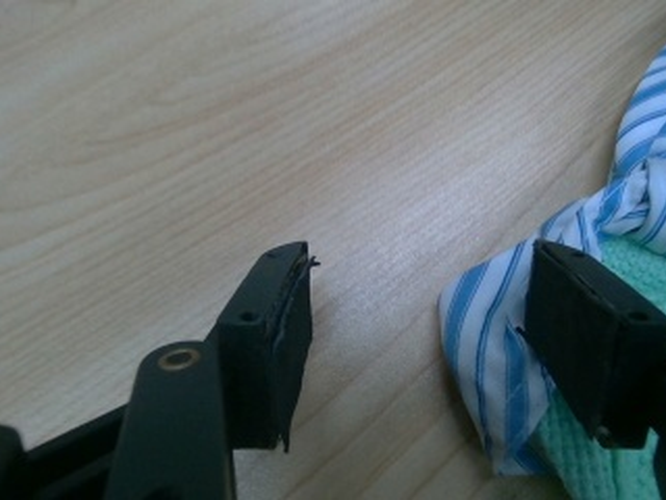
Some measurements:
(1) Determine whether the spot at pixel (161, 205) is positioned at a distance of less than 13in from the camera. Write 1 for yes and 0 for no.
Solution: 1
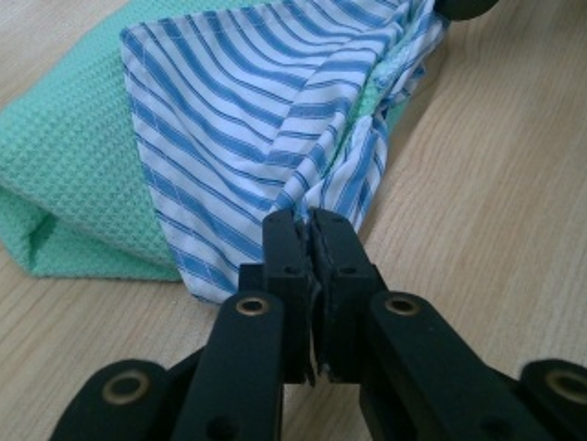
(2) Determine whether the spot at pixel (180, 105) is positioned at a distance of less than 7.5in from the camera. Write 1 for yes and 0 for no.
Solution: 1
